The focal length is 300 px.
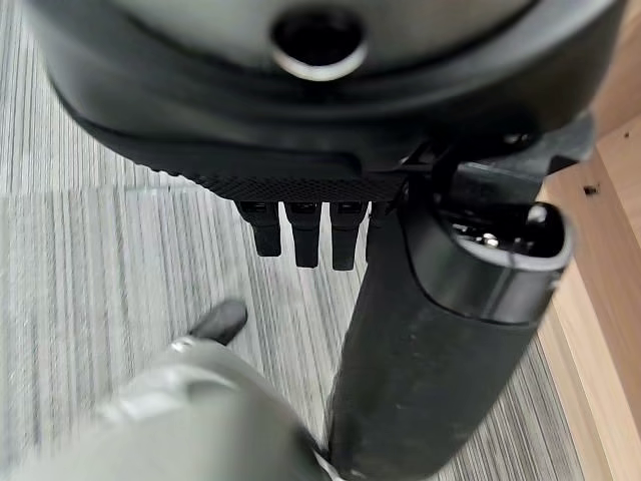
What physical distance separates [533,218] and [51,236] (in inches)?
28.43

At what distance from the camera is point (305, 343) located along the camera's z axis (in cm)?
59.1

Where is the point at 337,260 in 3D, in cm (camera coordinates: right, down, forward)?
(0.1, 0.5, 18.1)

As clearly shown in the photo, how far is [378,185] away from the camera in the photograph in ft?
0.25

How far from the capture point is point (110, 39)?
0.134ft

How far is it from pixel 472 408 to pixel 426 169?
55mm

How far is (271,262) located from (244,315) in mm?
115

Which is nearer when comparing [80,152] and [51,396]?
[51,396]

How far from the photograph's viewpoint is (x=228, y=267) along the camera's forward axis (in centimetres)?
59.5

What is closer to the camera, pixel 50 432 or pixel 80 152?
pixel 50 432

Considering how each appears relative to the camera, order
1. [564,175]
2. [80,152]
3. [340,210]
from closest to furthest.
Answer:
[340,210]
[80,152]
[564,175]

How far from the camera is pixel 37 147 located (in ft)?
1.89

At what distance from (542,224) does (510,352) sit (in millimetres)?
26

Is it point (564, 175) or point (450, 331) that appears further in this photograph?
point (564, 175)

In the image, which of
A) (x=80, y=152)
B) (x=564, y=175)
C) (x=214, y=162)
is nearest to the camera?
(x=214, y=162)

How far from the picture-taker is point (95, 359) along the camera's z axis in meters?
0.51

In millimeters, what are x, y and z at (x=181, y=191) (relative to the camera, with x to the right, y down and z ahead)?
(-306, -119, 613)

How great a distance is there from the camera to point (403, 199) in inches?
2.56

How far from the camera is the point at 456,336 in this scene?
0.06 metres

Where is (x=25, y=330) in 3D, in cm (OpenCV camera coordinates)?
(-50.5, 12.9, 49.4)

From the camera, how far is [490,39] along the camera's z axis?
0.132 feet

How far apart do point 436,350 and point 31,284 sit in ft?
2.29

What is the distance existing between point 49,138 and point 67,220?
178 mm
